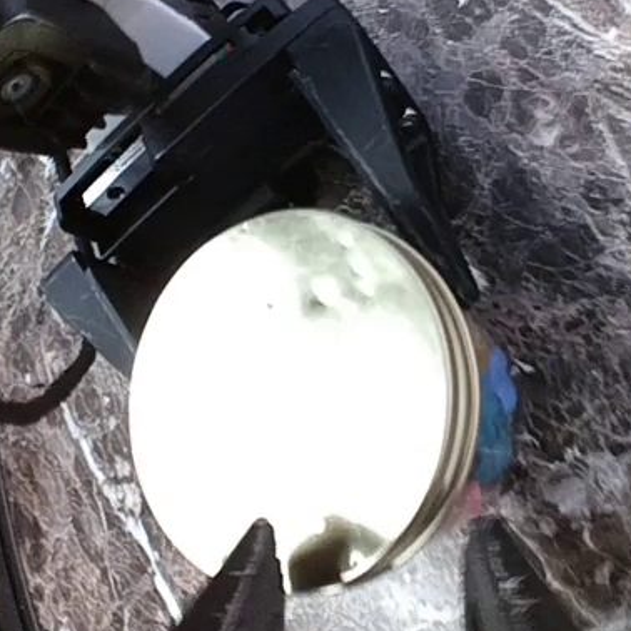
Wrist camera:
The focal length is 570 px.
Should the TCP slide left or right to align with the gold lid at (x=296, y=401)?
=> left
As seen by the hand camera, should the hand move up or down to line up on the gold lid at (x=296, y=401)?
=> up
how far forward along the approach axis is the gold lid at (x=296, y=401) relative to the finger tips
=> 0.023 metres
